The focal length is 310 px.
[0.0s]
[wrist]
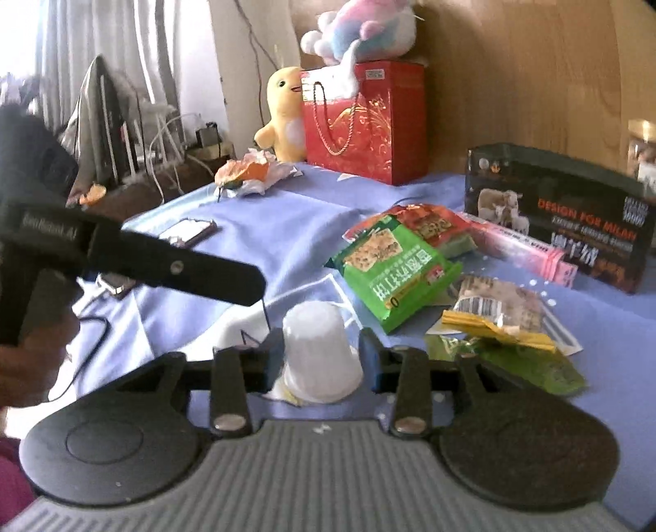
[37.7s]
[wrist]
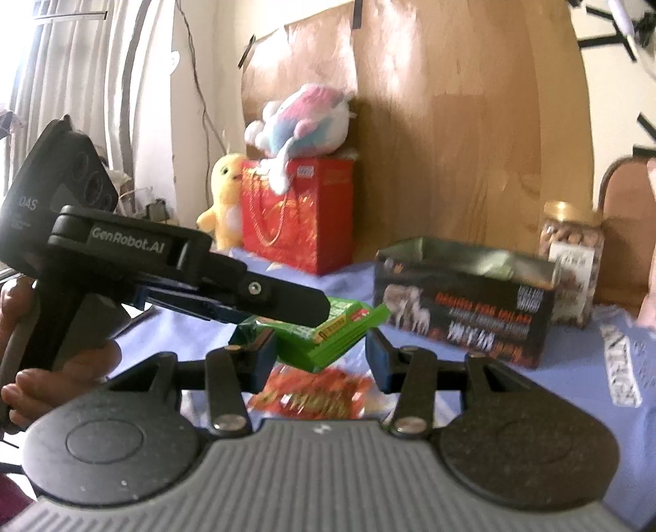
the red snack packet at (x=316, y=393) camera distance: 8.7 inches
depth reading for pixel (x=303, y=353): 5.5 inches
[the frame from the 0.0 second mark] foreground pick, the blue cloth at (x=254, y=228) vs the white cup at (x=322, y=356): the white cup
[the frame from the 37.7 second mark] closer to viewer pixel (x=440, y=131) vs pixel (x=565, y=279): pixel (x=565, y=279)
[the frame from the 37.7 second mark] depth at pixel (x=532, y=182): 14.3 inches
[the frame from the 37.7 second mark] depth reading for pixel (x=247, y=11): 23.7 inches
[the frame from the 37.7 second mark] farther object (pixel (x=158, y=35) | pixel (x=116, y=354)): pixel (x=158, y=35)
